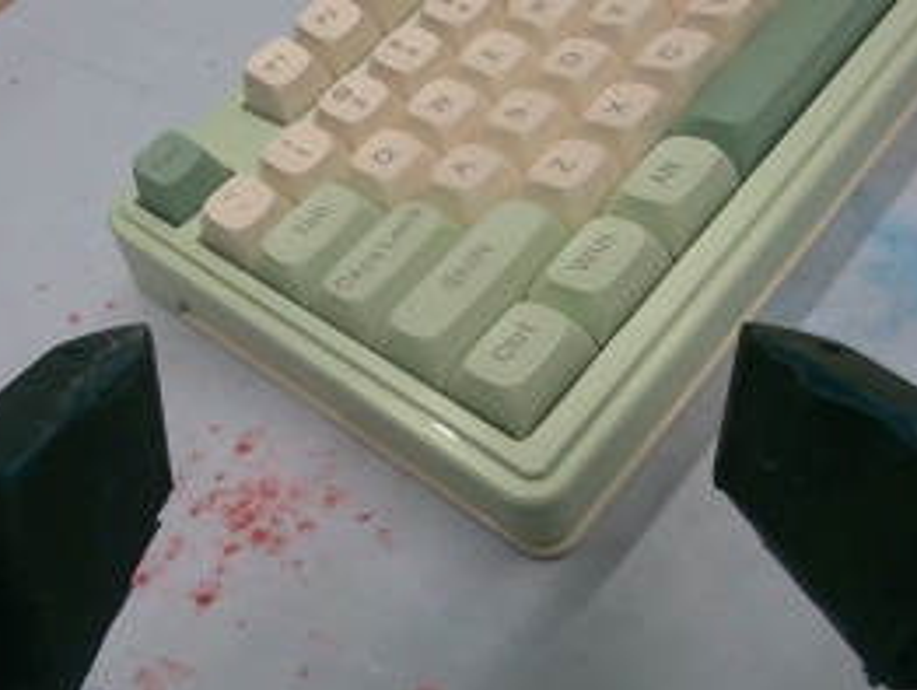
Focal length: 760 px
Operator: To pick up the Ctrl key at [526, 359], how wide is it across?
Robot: 0.022 m
